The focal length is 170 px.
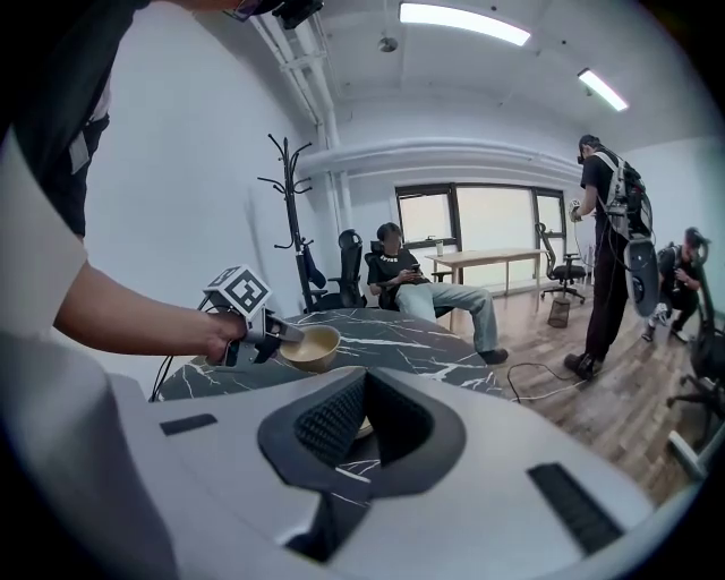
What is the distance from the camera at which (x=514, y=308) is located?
1.824 metres

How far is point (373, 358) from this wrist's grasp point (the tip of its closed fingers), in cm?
27.9

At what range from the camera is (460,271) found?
96.96 inches

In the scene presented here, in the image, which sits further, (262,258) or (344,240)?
(344,240)

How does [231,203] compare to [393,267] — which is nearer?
[231,203]

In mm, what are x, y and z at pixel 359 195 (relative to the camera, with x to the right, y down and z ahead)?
(-106, -1231, 2177)

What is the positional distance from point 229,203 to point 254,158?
514 millimetres

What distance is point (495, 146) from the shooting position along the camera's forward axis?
4.573ft

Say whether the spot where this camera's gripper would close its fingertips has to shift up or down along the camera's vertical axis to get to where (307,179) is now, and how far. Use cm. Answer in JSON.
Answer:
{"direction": "up", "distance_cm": 79.8}

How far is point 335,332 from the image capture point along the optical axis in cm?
34.0

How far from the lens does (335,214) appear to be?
2046 mm

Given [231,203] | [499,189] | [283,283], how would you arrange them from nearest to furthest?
[231,203] → [283,283] → [499,189]

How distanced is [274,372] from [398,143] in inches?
84.90

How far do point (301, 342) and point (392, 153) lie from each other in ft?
6.985

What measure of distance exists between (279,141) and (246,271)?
1.899 meters

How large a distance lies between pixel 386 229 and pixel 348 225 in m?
0.731

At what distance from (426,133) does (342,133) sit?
1.128m

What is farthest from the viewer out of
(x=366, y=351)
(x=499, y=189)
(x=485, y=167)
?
(x=499, y=189)

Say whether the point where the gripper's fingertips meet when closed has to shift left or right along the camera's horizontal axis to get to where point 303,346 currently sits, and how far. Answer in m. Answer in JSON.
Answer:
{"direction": "left", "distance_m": 0.130}

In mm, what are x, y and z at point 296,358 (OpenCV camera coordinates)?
(-143, 148, 313)

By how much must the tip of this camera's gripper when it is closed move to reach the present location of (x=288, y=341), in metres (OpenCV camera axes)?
(-0.147, 0.057, 0.199)

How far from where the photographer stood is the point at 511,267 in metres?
2.453

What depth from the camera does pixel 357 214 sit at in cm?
222.9

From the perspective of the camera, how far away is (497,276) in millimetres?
2435

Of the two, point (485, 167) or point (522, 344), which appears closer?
point (522, 344)

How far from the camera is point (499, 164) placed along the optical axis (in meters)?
1.811

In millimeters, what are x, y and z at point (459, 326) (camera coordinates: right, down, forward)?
(1009, 457, 1715)
